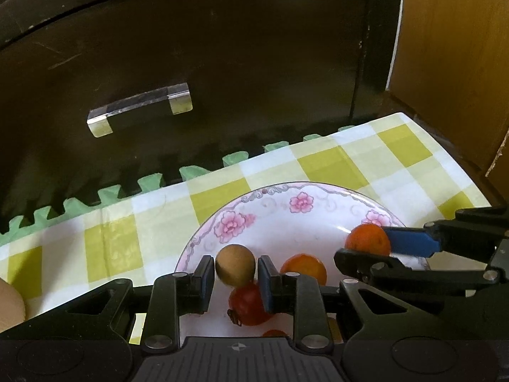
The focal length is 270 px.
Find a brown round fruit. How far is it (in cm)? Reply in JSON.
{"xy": [234, 260], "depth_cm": 14.9}
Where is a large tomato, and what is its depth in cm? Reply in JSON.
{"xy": [245, 310], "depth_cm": 15.4}
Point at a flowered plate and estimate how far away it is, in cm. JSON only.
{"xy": [285, 220], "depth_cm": 21.1}
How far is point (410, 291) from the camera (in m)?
0.10
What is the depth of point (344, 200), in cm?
20.1
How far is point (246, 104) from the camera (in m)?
0.24
